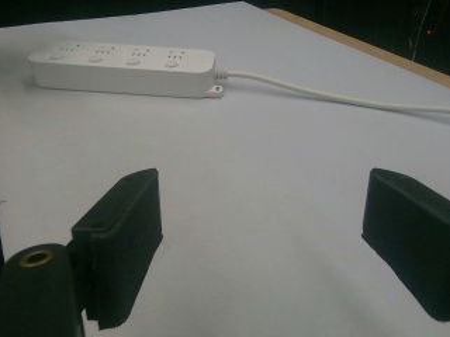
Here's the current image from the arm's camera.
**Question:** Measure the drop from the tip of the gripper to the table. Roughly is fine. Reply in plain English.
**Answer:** The drop is 9 cm.

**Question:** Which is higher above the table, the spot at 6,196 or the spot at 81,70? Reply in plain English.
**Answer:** The spot at 81,70 is higher.

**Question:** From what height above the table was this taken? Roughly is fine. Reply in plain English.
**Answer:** It's 17 cm up.

